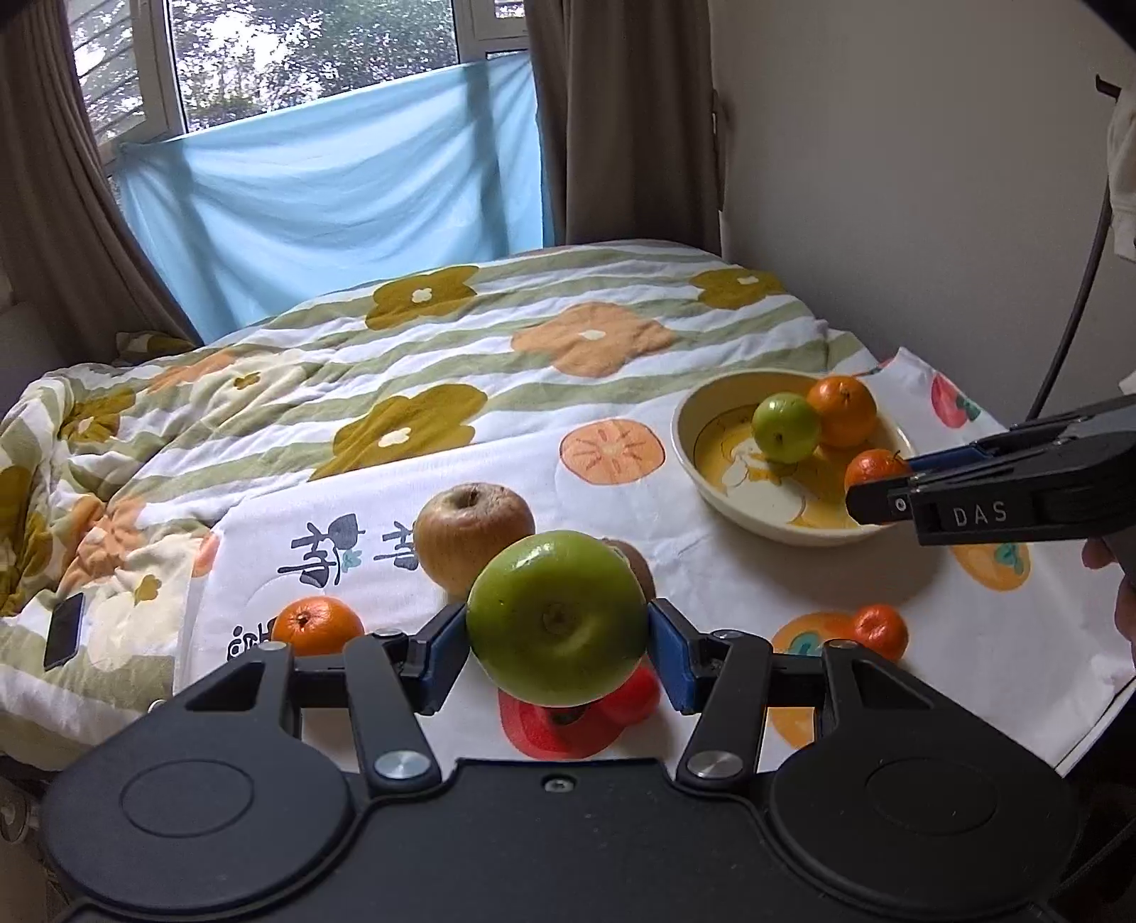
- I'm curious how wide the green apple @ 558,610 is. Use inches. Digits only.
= 1.8
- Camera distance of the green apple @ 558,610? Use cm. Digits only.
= 12.9
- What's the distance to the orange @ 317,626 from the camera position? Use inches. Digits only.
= 10.5
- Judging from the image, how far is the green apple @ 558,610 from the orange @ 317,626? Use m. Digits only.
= 0.198
